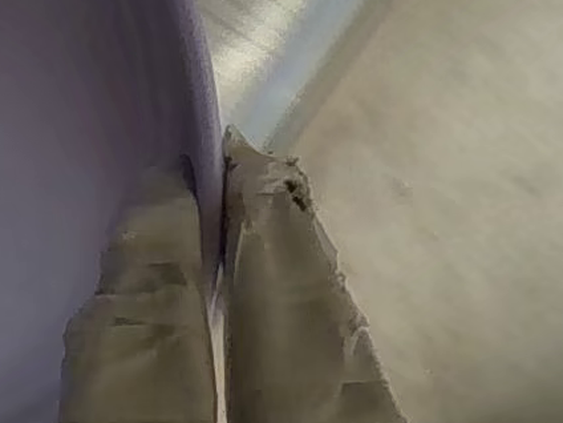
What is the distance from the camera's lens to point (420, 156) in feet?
2.258

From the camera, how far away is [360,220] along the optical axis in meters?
0.714

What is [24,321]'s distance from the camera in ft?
0.591

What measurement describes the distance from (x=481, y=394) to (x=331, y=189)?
210mm

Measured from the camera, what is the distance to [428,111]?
2.218ft

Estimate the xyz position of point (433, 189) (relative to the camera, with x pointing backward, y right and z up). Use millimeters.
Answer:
(-694, 115, 17)

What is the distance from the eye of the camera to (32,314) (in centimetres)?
17.9

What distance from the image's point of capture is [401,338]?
73.6 cm

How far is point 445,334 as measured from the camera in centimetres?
72.7

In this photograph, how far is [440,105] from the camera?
67.3 centimetres

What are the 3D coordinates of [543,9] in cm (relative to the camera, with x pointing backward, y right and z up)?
(-63.7, 18.0, 14.1)

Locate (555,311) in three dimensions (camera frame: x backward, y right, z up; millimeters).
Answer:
(-699, 207, -78)

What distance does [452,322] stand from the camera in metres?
0.723
